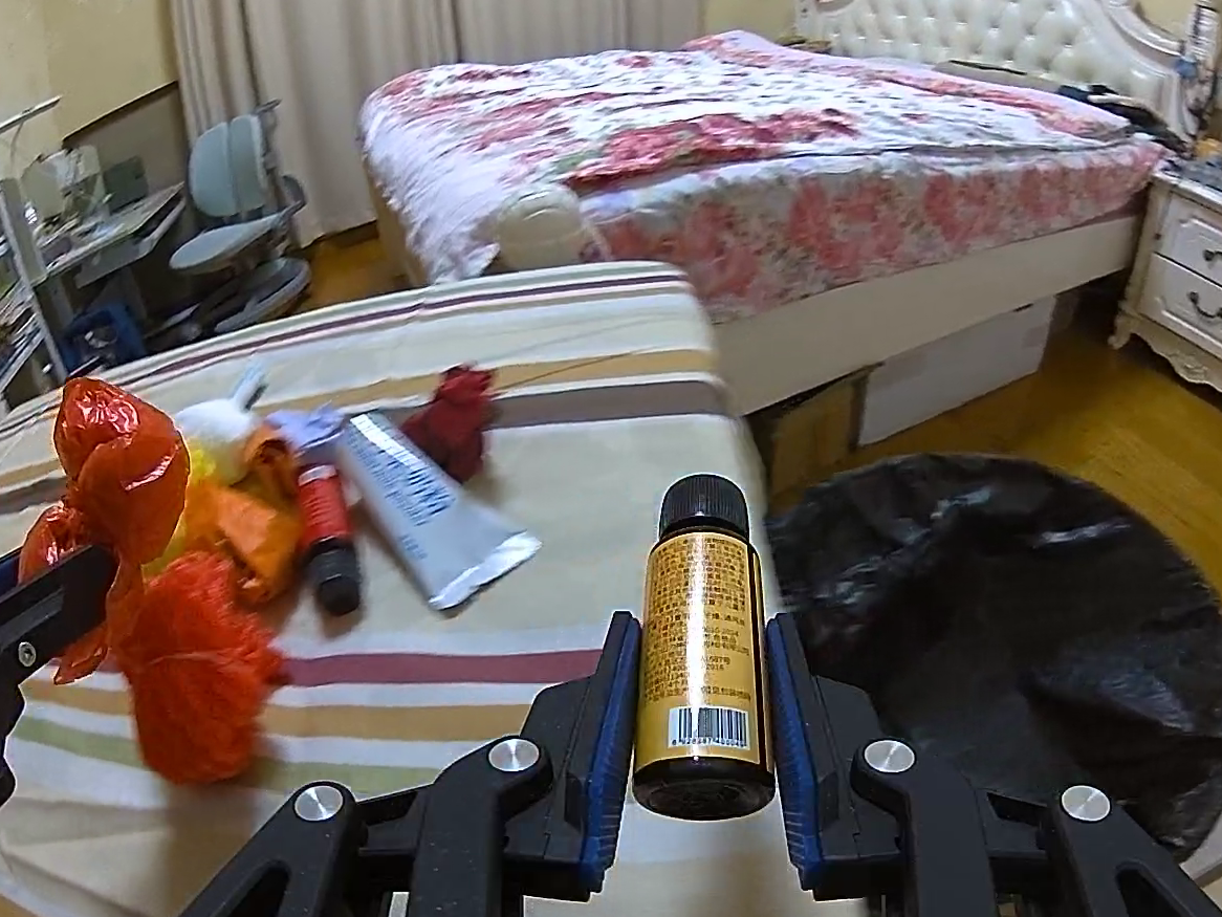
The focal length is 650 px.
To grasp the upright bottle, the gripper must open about 2 cm.
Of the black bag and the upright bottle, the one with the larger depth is the black bag.
